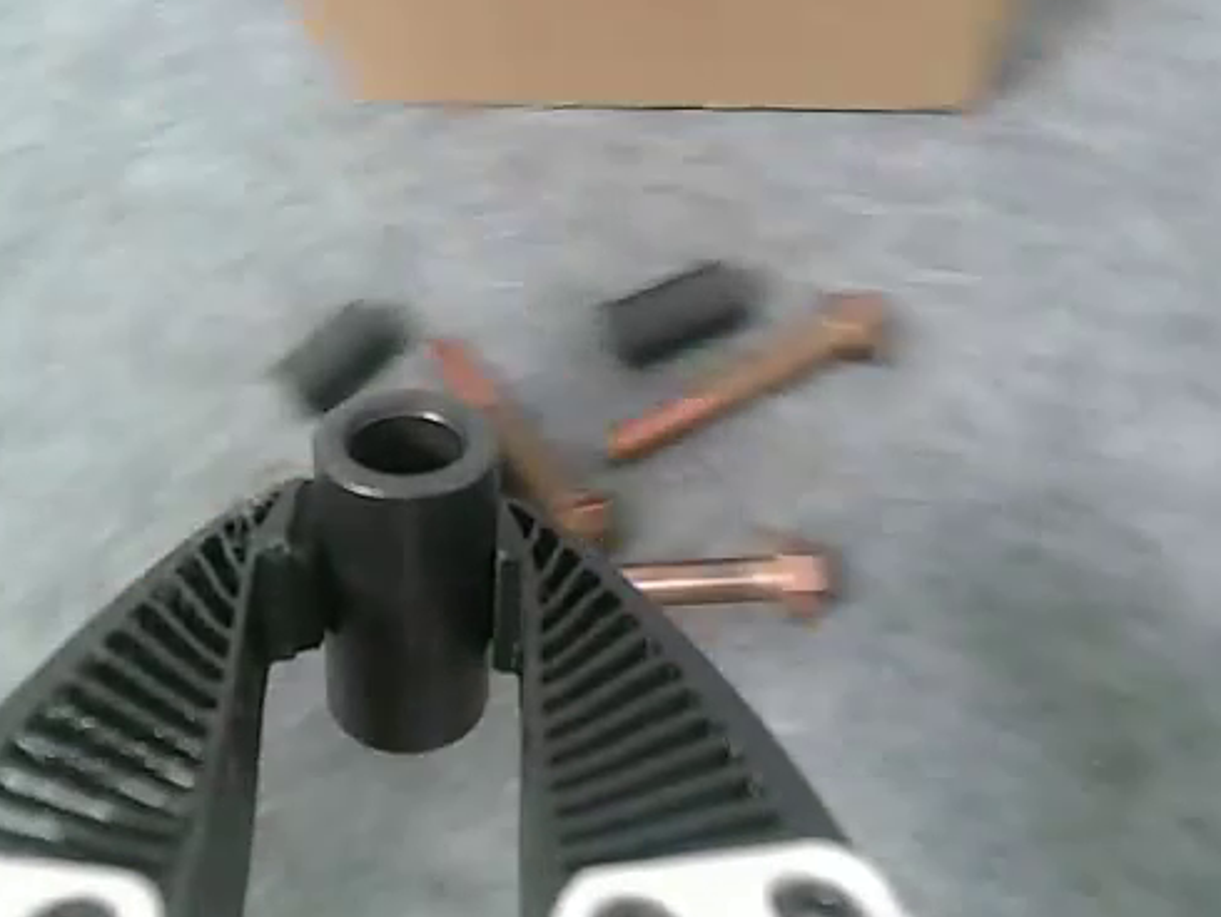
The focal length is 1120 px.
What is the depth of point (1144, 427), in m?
0.253
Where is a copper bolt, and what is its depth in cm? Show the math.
Pixel: (850, 325)
Edges: (611, 428), (889, 310)
Size in pixels = sqrt((889 - 611)**2 + (428 - 310)**2) = 302 px
True size ~ 7.1 cm
Distance = focal length * true size / size in pixels = 1120 * 7.1 / 302 = 26.3 cm
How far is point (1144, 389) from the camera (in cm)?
25.7
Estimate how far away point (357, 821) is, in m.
0.255
